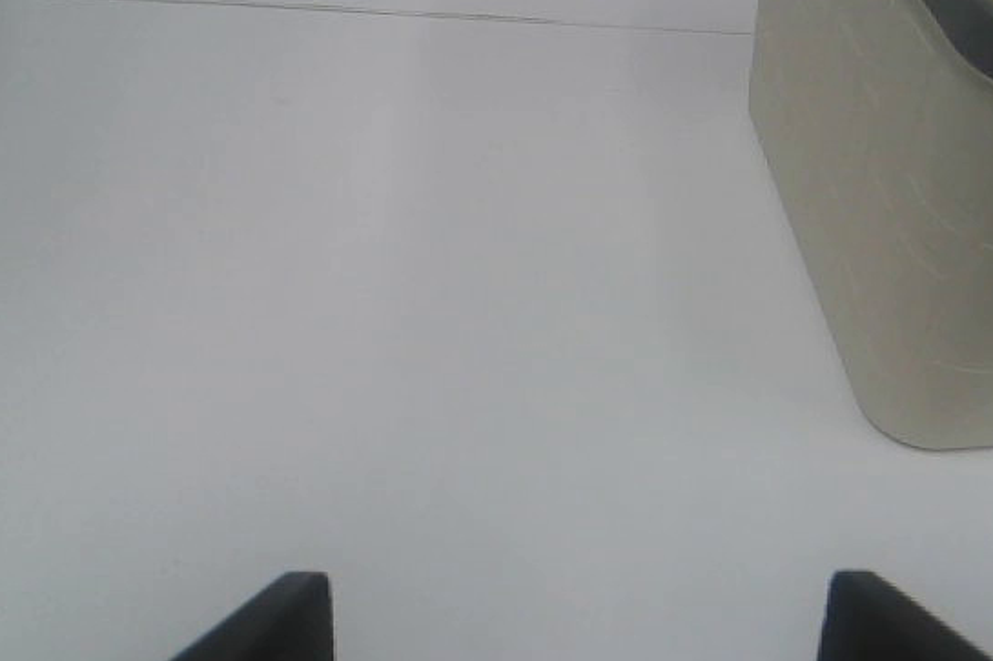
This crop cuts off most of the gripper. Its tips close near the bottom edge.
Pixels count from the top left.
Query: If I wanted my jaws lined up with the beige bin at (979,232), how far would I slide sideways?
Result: Right: 147mm.
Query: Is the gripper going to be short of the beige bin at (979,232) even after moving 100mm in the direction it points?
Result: Yep.
